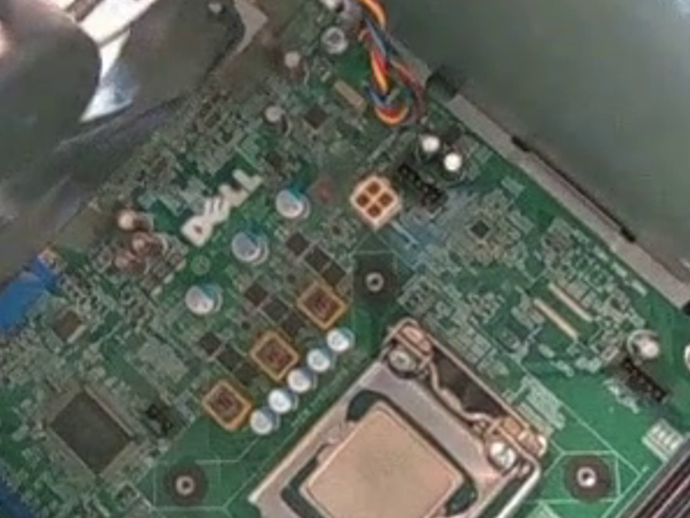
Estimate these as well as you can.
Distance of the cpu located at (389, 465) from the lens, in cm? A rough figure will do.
25 centimetres
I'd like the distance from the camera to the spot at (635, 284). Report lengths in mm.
255 millimetres
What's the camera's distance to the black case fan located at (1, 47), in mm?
151 millimetres
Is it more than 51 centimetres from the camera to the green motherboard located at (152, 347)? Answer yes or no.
no
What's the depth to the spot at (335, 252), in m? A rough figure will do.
0.26 metres
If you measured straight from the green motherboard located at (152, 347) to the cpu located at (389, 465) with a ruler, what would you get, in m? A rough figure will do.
0.07 metres
